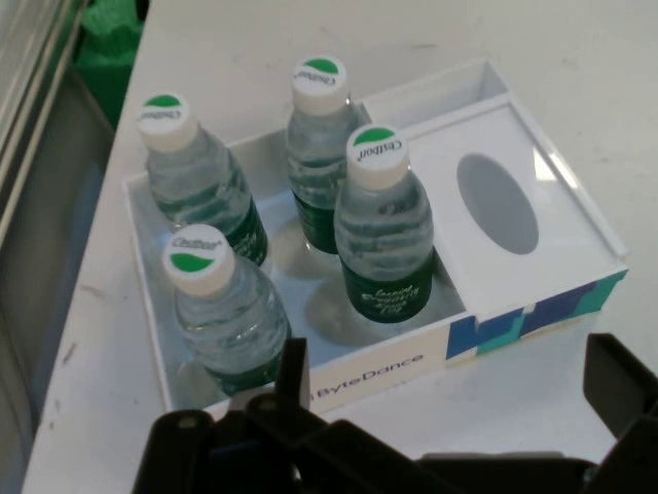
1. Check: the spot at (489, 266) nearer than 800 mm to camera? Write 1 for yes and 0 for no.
1
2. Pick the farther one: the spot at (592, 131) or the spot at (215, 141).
The spot at (592, 131).
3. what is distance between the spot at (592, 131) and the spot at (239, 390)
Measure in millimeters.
Somewhere around 369 mm.
